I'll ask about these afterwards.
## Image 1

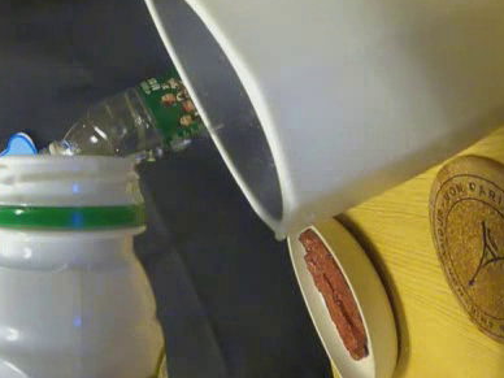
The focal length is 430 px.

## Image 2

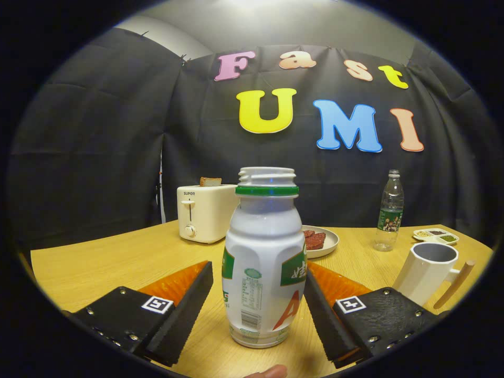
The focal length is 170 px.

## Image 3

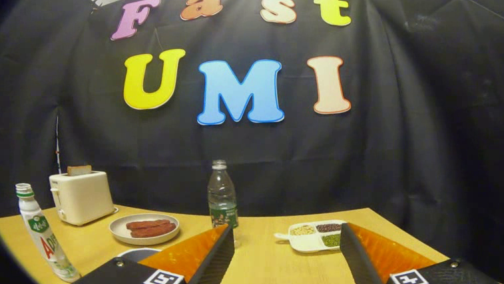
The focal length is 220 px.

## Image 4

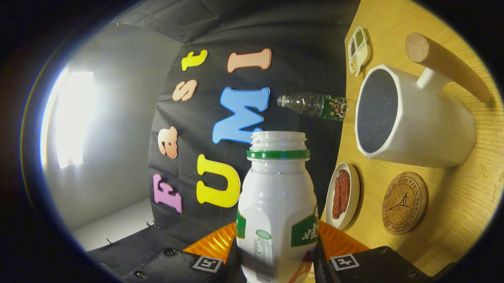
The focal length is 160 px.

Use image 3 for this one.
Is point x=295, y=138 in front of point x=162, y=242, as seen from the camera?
no
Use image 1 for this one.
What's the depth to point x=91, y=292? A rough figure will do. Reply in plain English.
Around 80mm.
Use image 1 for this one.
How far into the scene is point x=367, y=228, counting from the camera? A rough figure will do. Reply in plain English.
Its depth is about 309mm.
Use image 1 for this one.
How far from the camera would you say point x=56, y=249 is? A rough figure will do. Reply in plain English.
78mm from the camera.
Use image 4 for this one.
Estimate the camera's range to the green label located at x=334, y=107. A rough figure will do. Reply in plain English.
Close to 302mm.
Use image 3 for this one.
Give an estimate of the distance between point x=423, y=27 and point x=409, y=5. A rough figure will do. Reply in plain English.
I get 164mm.
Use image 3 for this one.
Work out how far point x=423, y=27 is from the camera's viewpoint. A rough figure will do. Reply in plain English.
I'd say 535mm.
